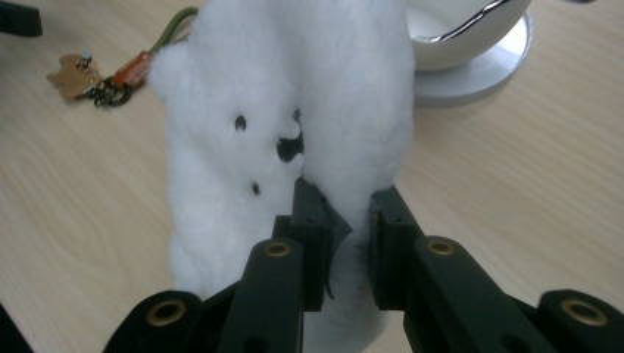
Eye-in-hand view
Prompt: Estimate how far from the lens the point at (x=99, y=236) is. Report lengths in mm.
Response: 229 mm

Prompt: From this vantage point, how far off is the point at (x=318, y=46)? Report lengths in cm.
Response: 7.7 cm

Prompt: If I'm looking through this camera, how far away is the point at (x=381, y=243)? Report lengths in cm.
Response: 7.6 cm

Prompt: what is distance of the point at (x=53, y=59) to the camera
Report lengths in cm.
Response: 29.9 cm

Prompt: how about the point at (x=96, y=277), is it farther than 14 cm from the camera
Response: yes

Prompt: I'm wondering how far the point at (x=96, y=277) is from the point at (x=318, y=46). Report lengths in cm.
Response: 22.7 cm

